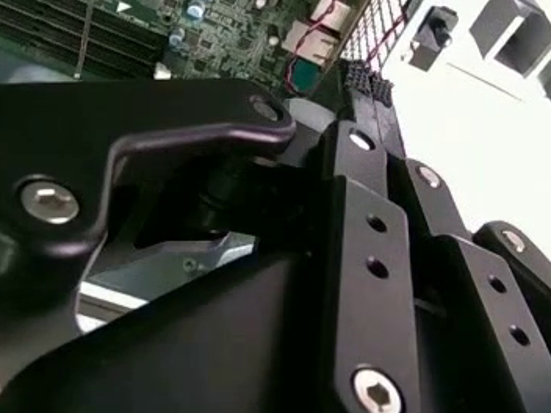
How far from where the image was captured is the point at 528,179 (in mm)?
416

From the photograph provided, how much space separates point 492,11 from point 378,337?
0.967 feet

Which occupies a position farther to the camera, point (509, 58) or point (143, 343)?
point (509, 58)

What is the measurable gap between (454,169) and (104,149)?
1.169ft

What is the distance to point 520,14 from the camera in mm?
302

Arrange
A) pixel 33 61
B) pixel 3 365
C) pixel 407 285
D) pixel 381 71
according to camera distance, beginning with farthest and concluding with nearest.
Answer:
pixel 33 61, pixel 381 71, pixel 407 285, pixel 3 365

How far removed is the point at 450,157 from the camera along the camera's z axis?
0.407m

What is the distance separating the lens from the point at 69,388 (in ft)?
0.201

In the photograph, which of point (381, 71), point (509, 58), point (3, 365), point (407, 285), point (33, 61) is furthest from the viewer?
point (33, 61)

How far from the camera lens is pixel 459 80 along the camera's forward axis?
14.58 inches

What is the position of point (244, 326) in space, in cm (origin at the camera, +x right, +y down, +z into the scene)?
(-0.4, 1.5, 7.9)

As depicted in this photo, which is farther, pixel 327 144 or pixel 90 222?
pixel 327 144

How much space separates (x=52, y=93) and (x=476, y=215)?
0.388m

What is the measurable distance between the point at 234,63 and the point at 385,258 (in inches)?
10.83

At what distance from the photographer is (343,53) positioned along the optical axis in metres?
0.293

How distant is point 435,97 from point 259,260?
312 mm

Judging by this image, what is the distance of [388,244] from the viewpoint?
9.7cm

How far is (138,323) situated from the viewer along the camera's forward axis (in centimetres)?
7.3

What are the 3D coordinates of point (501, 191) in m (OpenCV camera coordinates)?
(0.157, -0.010, 0.424)

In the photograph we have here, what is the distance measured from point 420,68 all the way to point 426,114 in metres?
0.210

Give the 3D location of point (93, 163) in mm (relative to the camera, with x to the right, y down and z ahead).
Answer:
(-24, -6, 84)

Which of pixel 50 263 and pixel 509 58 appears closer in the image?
pixel 50 263

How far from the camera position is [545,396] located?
8.2cm
